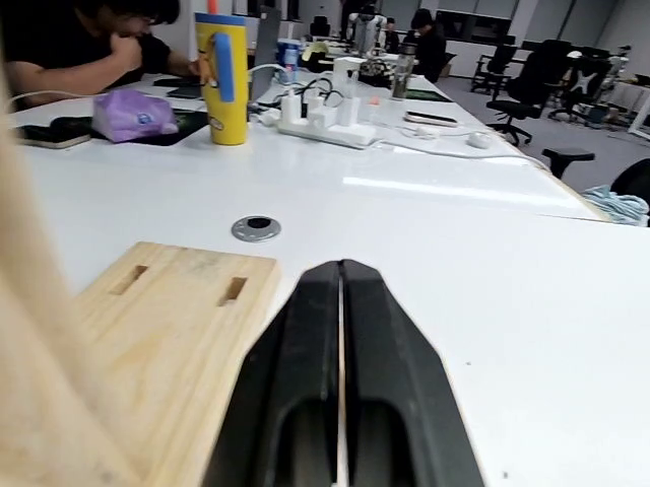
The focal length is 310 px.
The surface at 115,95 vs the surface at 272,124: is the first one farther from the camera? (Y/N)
N.
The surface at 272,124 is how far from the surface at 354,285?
That's roughly 76.0 centimeters.
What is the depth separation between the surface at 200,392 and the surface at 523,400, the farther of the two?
It's 4.3 centimeters deeper.
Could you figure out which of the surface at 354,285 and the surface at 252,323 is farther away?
the surface at 252,323
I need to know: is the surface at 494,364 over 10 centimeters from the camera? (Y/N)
Y.
